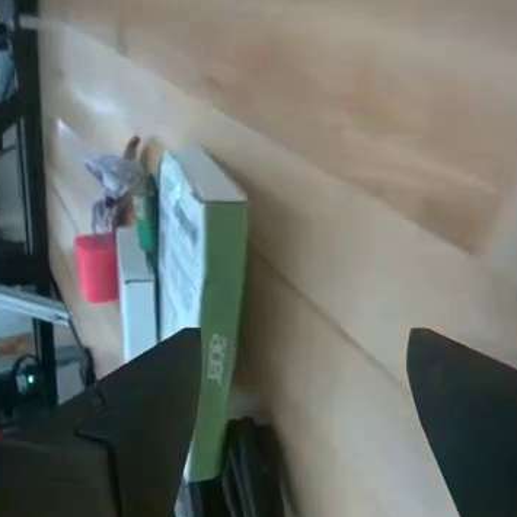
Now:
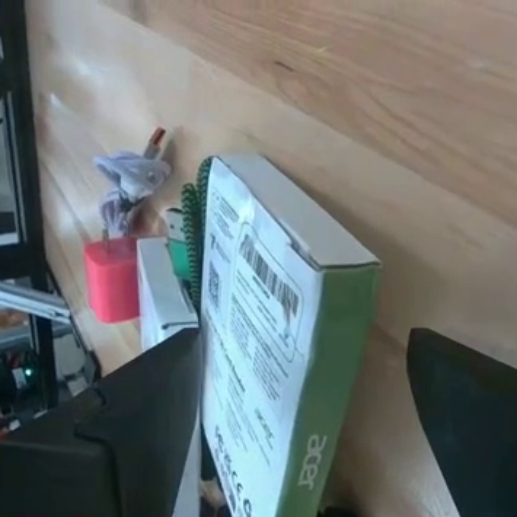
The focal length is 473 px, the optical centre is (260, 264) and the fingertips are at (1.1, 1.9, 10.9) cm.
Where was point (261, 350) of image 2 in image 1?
[184, 281]
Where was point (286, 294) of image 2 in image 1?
[192, 230]
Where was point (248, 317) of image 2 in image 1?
[178, 260]
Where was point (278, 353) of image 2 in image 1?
[191, 276]
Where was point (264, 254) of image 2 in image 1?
[183, 208]
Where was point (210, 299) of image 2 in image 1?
[161, 260]
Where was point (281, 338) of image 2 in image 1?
[192, 264]
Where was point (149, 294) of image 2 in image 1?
[123, 274]
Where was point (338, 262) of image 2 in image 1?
[218, 199]
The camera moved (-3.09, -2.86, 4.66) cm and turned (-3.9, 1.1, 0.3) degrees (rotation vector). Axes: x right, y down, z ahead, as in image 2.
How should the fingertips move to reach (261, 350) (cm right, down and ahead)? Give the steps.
Match in image 1: (184, 281)
Lens distortion: small
With the camera's turn undone = (184, 281) rotated by (3.9, -1.1, -0.3) degrees = (175, 249)
Shift in y = 249 − 350 = -101 px
Pixels from centre = 249 − 264 = -15 px
Depth = (focal length × move down − pixels from centre × move ahead) ÷ shift = (473 × (-2.86) − (-15) × 4.66) ÷ (-101) = (-1352.78 − (-69.9)) ÷ (-101) = -1282.88 ÷ (-101) = 12.7 cm
Right of the camera = (x − centre x) × depth ÷ focal length = (261 − 260) × 12.7 ÷ 473 = 0.0 cm
Down from the camera = (y − centre y) × depth ÷ focal length = (350 − 264) × 12.7 ÷ 473 = 2.3 cm
Offset = (right, down, depth) − fingertips = (0.0, 2.3, 12.7) − (1.1, 1.9, 10.9) = (-1.1, 0.4, 1.8) cm
Would the fingertips close on that exact spot? no
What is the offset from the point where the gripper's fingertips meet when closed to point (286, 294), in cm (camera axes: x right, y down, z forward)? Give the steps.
Match in image 1: (192, 230)
Lens distortion: small
With the camera's turn undone = (192, 230) rotated by (3.9, -1.1, -0.3) degrees = (182, 198)
Shift in x = 182 − 286 = -104 px
Pixels from centre = 182 − 260 = -78 px
Depth = (focal length × move right − pixels from centre × move ahead) ÷ shift = (473 × (-3.09) − (-78) × 4.66) ÷ (-104) = (-1461.57 − (-363.48)) ÷ (-104) = -1098.09 ÷ (-104) = 10.6 cm
Right of the camera = (x − centre x) × depth ÷ focal length = (286 − 260) × 10.6 ÷ 473 = 0.6 cm
Down from the camera = (y − centre y) × depth ÷ focal length = (294 − 264) × 10.6 ÷ 473 = 0.7 cm
Offset = (right, down, depth) − fingertips = (0.6, 0.7, 10.6) − (1.1, 1.9, 10.9) = (-0.5, -1.2, -0.3) cm
Would the fingertips close on that exact spot? maybe
